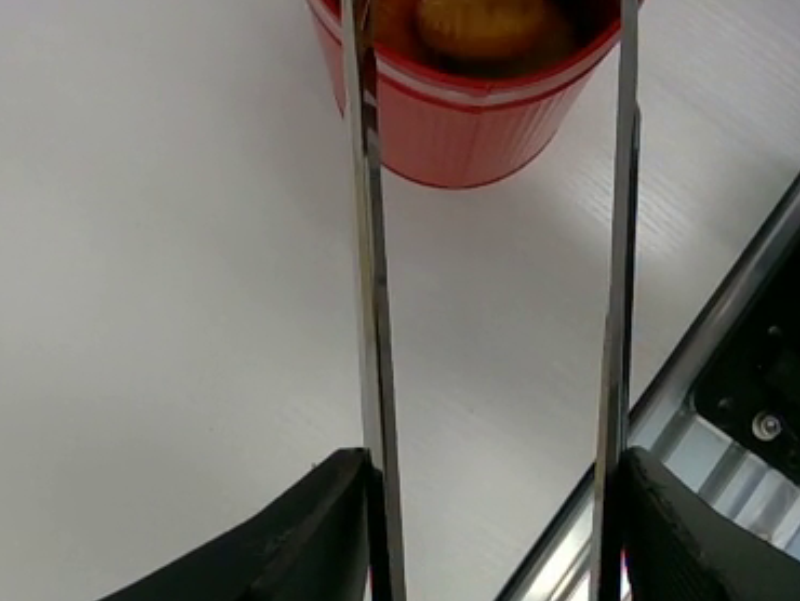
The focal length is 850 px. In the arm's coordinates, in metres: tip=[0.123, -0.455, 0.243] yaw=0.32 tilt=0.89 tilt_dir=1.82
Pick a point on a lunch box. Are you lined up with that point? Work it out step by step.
Lunch box: at (463, 124)
Going straight down, the gripper lands at: (447, 411)
Gap right in the image ~ 0.001 m
Gap up in the image ~ 0.093 m
Image right, in the arm's axes = (cos(yaw), sin(yaw)) = (cos(0.32), sin(0.32)) = (0.949, 0.315)
Image up, in the arm's axes = (-sin(yaw), cos(yaw)) = (-0.315, 0.949)
Move = gap right * image right + gap up * image up = 0.001 * (0.949, 0.315) + 0.093 * (-0.315, 0.949) = (-0.028, 0.089) m
Goal = tip + move = (0.123, -0.455) + (-0.028, 0.089) = (0.095, -0.366) m
Length of the move = sqrt((-0.028)**2 + 0.089**2) = 0.093 m
Lined up (within 0.02 m)? 0.093 >= 0.02, so no
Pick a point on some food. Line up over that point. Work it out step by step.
Food: at (485, 16)
Going straight down, the gripper lands at: (447, 411)
Gap right in the image ~ 0.012 m
Gap up in the image ~ 0.147 m
Image right, in the arm's axes = (cos(yaw), sin(yaw)) = (cos(0.32), sin(0.32)) = (0.949, 0.315)
Image up, in the arm's axes = (-sin(yaw), cos(yaw)) = (-0.315, 0.949)
Move = gap right * image right + gap up * image up = 0.012 * (0.949, 0.315) + 0.147 * (-0.315, 0.949) = (-0.035, 0.143) m
Goal = tip + move = (0.123, -0.455) + (-0.035, 0.143) = (0.088, -0.312) m
Length of the move = sqrt((-0.035)**2 + 0.143**2) = 0.147 m
Already lined up (within 0.02 m)? 0.147 >= 0.02, so no
